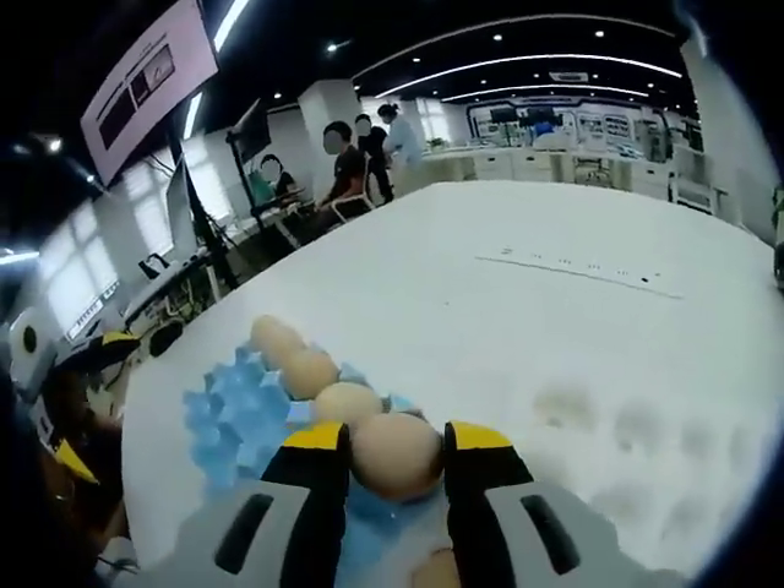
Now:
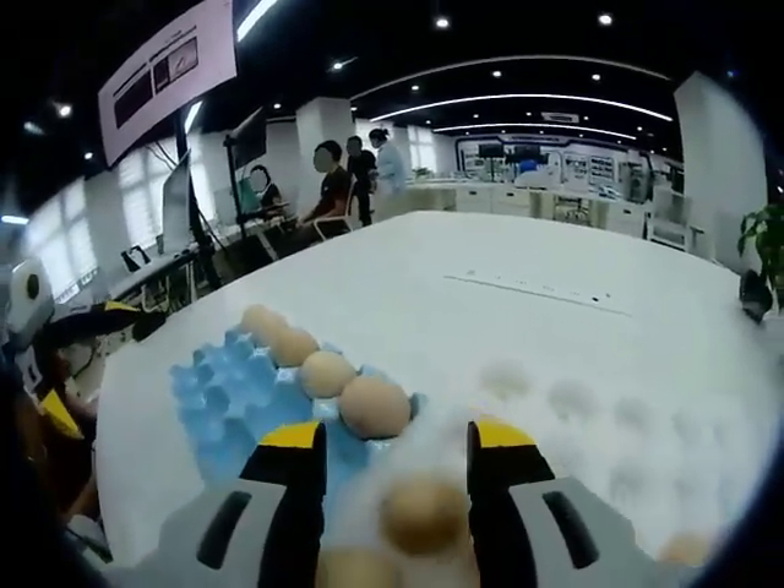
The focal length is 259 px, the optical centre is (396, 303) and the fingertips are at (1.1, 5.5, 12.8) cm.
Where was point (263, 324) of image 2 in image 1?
[274, 340]
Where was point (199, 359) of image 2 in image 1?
[210, 384]
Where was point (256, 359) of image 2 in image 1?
[267, 387]
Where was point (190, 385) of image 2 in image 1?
[204, 412]
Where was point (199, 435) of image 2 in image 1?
[212, 479]
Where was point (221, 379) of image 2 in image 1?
[231, 413]
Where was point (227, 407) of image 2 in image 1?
[239, 448]
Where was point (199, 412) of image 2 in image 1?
[212, 449]
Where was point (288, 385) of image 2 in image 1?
[302, 422]
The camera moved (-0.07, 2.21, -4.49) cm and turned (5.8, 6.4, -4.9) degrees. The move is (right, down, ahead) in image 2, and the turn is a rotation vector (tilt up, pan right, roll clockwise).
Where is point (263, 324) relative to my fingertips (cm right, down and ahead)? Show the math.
Match in image 1: (274, 340)
Lens distortion: small
Without the rotation = (274, 340) rotated by (-5.8, -6.4, 4.9) degrees = (230, 358)
Parallax in y = 358 - 324 = 34 px
Pixels from centre = 358 - 303 = 55 px
Depth = (focal length * move down - pixels from centre * move ahead) / parallax = (259 * 2.21 - 55 * (-4.49)) / 34 = (572.39 - (-246.95)) / 34 = 819.34 / 34 = 24.1 cm
Right of the camera ~ -13.6 cm
Down from the camera ~ 2.1 cm
Offset = (right, down, depth) - fingertips = (-13.6, 2.1, 24.1) - (1.1, 5.5, 12.8) = (-14.7, -3.4, 11.3) cm
Between the fingers? no
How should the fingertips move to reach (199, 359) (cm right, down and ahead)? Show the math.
Match in image 1: (210, 384)
Lens distortion: significant, but it mostly cancels in the depth
Without the rotation = (210, 384) rotated by (-5.8, -6.4, 4.9) degrees = (145, 403)
Parallax in x = 145 - 199 = -54 px
Pixels from centre = 145 - 396 = -251 px
Depth = (focal length * move right - pixels from centre * move ahead) / parallax = (259 * (-0.07) - (-251) * (-4.49)) / (-54) = (-18.13 - 1126.99) / (-54) = -1145.12 / (-54) = 21.2 cm
Right of the camera ~ -21.0 cm
Down from the camera ~ 6.0 cm
Offset = (right, down, depth) - fingertips = (-21.0, 6.0, 21.2) - (1.1, 5.5, 12.8) = (-22.1, 0.5, 8.4) cm
Between the fingers? no
